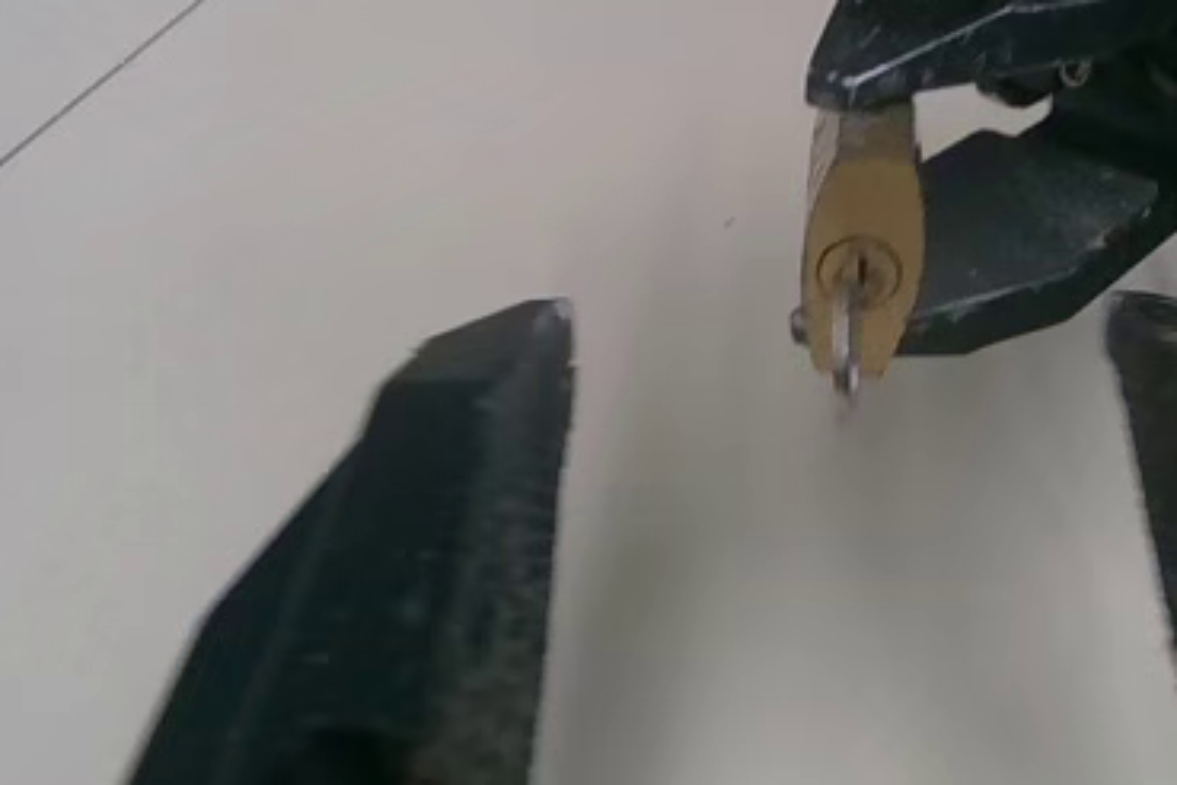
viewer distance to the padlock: 11.1 cm
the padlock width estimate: 1.0 cm
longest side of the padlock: 2.6 cm
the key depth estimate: 11.5 cm
